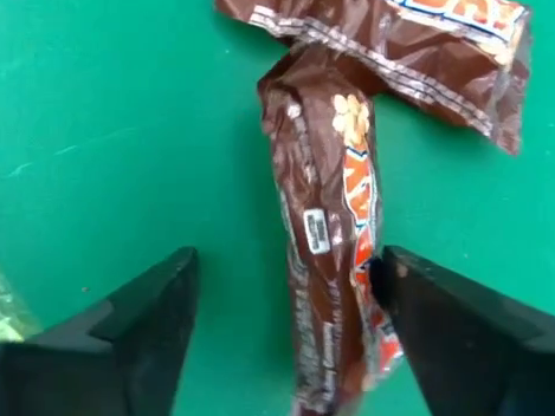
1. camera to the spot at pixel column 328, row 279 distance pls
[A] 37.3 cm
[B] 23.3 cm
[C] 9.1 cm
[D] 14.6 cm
C
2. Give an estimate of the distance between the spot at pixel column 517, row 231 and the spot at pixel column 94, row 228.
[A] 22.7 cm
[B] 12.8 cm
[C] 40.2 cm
B
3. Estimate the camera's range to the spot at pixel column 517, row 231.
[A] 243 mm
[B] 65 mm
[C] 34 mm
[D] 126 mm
D
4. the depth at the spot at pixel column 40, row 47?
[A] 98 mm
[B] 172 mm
A
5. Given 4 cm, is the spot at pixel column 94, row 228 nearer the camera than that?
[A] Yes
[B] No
B
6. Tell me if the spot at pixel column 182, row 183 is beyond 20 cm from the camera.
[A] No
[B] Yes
A
